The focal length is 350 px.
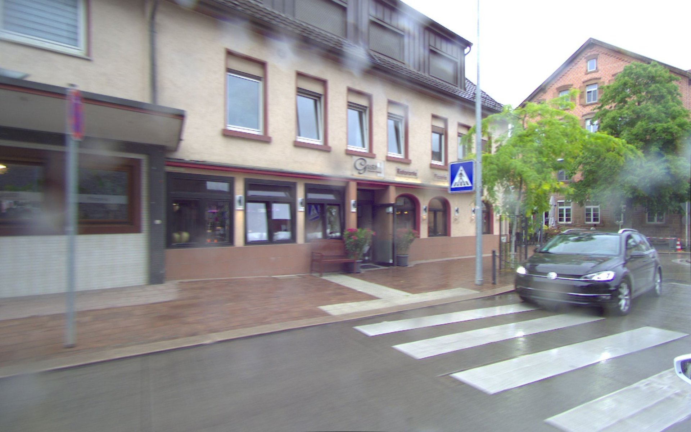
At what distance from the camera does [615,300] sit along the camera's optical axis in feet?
19.5

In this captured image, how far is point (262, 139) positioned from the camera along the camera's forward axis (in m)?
9.38

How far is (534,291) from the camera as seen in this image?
21.1 ft

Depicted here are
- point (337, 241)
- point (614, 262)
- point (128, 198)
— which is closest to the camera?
point (614, 262)

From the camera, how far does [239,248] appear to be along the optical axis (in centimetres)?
879

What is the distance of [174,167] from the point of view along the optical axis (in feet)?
26.1

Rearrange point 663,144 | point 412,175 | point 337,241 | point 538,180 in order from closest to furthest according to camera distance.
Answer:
point 538,180 < point 337,241 < point 412,175 < point 663,144

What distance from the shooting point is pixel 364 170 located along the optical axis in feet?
38.5

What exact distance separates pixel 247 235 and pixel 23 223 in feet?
14.2

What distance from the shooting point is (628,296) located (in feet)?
24.1

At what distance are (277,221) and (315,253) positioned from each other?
15.9 feet

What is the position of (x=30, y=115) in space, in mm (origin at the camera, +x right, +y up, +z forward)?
(-5128, 1605, 5715)

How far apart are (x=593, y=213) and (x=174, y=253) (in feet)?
139

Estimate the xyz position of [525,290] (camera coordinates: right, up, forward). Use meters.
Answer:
(3.27, -1.27, 6.53)

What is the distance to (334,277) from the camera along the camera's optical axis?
898 centimetres

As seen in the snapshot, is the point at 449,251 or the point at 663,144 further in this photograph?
the point at 663,144

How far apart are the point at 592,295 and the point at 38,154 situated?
9864mm

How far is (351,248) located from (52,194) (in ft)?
22.3

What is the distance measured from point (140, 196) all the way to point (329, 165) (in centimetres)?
522

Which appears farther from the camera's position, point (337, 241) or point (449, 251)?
point (449, 251)

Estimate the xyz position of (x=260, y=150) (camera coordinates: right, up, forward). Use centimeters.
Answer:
(-232, 171, 932)

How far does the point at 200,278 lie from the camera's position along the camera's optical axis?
8.17 metres

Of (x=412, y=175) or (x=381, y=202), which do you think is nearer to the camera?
(x=381, y=202)
